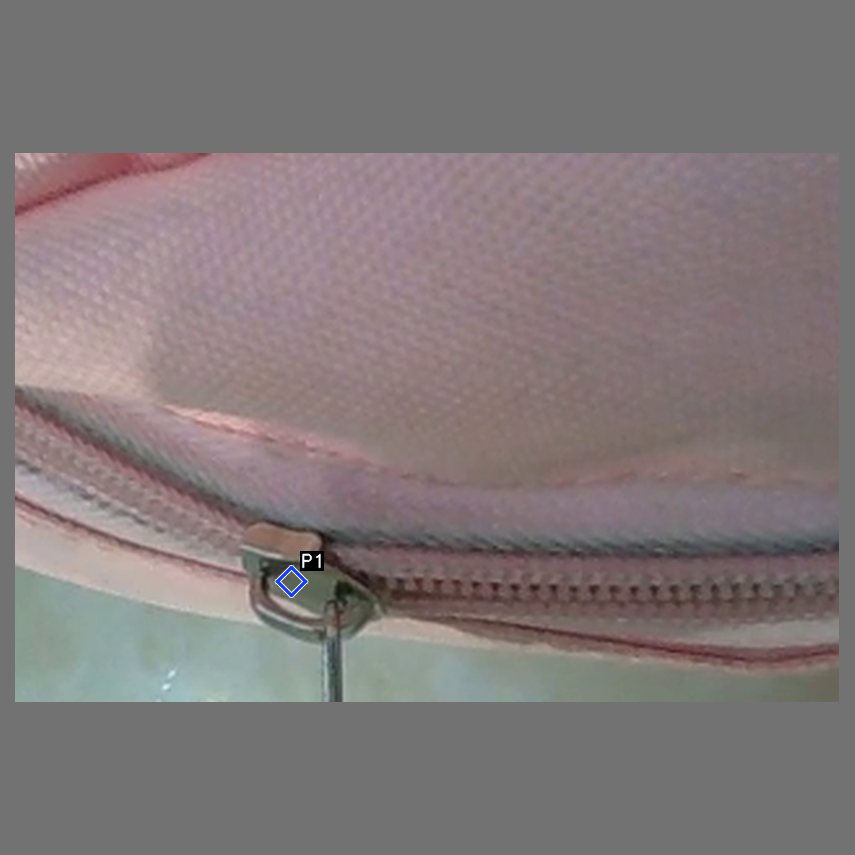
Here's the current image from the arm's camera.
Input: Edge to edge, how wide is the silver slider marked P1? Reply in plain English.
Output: A grasp on the silver slider marked P1 requires a jaw opening of about 14 mm.
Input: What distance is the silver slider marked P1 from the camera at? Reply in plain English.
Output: The scene depth at the silver slider marked P1 is 95 mm.
